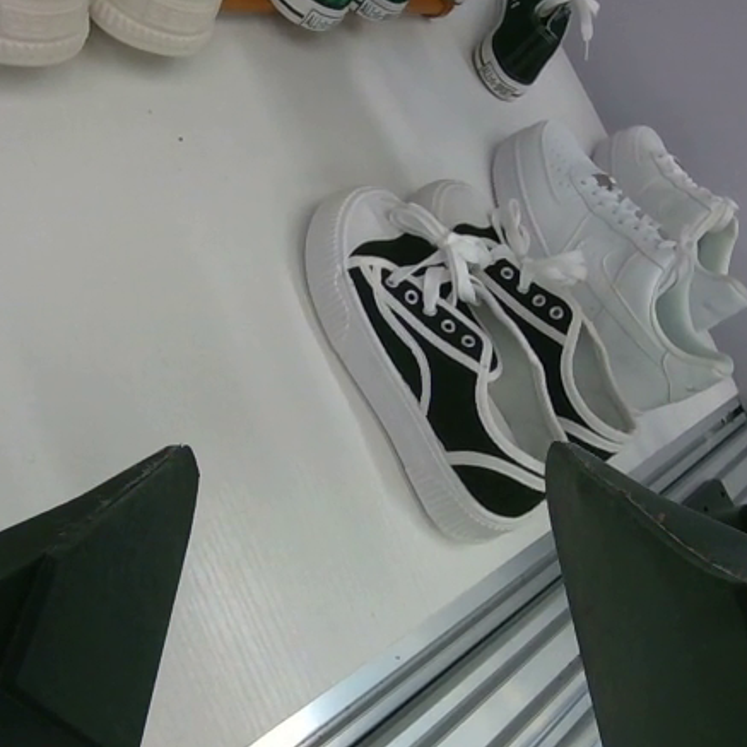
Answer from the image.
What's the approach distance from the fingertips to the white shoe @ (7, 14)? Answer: 24.8 centimetres
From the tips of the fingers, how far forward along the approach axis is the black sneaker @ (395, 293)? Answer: 22.2 centimetres
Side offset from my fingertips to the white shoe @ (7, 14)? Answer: Left 17.2 centimetres
